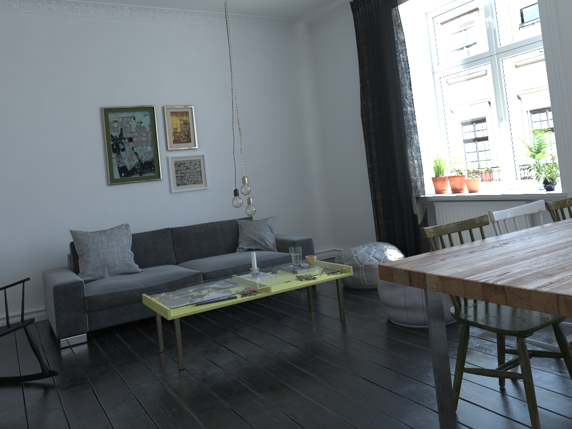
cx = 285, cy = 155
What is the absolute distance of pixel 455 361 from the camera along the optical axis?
2.73 metres

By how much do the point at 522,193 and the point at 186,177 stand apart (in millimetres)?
3383

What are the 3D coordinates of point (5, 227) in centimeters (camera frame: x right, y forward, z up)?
(-261, 458, -66)

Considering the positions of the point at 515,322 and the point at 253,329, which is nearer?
the point at 515,322

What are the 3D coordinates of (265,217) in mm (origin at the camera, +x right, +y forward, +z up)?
(-254, 5961, -741)

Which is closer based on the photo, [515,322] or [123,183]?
[515,322]

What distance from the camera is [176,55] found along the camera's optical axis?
5.57m

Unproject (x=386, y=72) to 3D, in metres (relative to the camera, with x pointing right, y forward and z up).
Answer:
(1.06, 5.15, 0.87)

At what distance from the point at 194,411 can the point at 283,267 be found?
28.7ft

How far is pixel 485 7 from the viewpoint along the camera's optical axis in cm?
480

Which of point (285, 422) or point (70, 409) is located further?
point (70, 409)

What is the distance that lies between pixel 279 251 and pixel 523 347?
3.32 metres

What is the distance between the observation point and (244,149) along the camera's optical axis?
5900 mm

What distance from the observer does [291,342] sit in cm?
331

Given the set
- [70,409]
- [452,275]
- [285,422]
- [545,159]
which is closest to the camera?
[452,275]

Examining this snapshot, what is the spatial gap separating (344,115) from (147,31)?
8.20 ft

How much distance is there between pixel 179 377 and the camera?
2.90m

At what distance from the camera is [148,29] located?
214 inches

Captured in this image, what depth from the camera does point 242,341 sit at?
11.3 ft

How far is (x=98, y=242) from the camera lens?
4393 mm

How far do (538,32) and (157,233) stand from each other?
4.03 meters

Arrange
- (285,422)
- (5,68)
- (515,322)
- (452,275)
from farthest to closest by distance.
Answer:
(5,68), (285,422), (515,322), (452,275)

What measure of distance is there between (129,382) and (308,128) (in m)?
4.06
